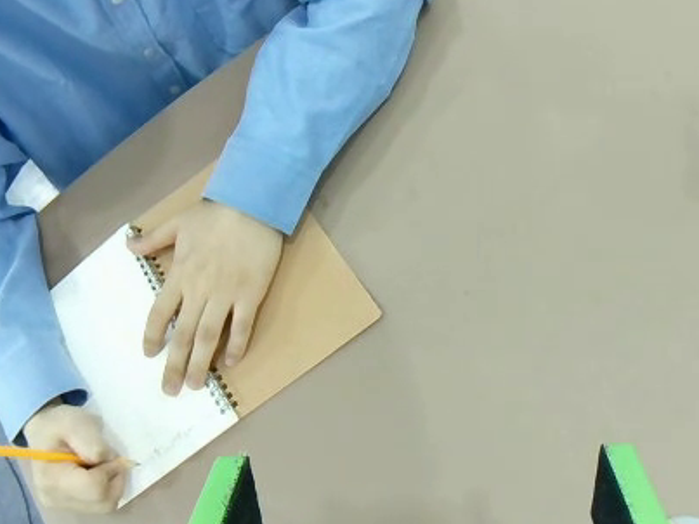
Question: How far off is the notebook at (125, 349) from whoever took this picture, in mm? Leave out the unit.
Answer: 516

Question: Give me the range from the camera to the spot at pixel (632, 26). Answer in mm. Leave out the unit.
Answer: 494

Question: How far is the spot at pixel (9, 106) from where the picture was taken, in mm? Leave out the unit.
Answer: 524

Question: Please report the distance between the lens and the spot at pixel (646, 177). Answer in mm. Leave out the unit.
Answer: 452

